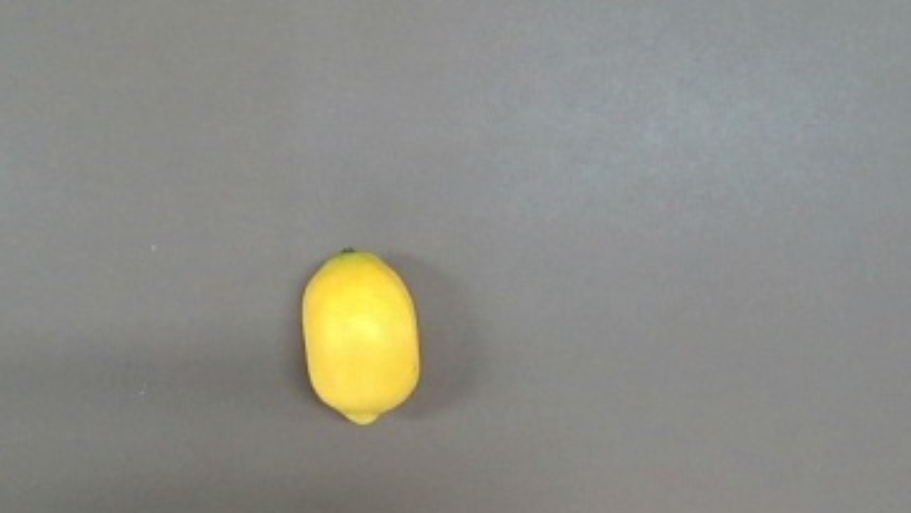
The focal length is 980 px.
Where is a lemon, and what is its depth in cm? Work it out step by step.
Position in the image: (362, 339)
Edge pixels: (360, 251), (360, 423)
Size in the image = 423 - 251 = 172 px
Actual size ≈ 9.1 cm
Depth = focal length × actual size / size in the image = 980 × 9.1 / 172 = 51.8 cm
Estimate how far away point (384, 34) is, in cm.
53.3
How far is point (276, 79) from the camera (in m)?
0.538
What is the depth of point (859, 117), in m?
0.536
